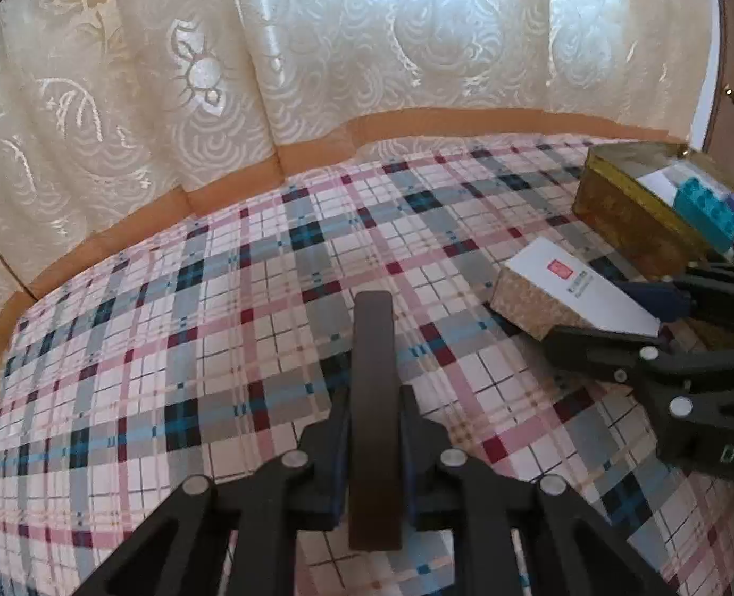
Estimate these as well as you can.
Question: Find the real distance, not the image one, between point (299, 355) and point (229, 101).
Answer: ~192 mm

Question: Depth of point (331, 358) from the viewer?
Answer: ~146 mm

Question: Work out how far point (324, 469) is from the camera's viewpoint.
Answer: ~76 mm

